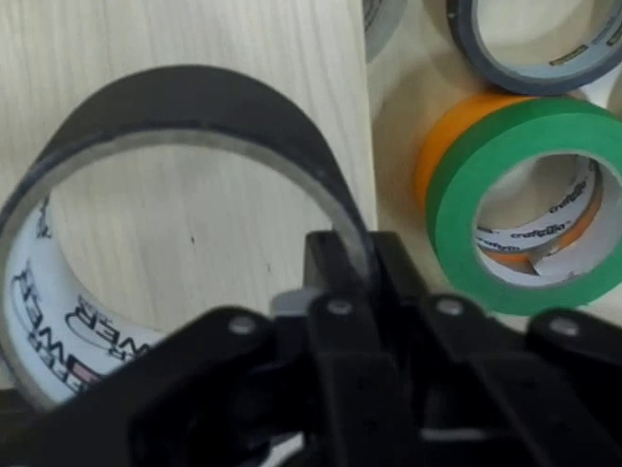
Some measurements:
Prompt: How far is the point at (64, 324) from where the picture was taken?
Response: 19.2 centimetres.

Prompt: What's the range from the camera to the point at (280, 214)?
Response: 24.4 centimetres.

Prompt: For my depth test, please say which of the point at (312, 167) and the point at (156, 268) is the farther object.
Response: The point at (156, 268).

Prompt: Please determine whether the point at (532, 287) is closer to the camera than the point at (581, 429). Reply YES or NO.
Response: NO.

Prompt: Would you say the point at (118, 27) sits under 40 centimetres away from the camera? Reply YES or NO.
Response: YES.

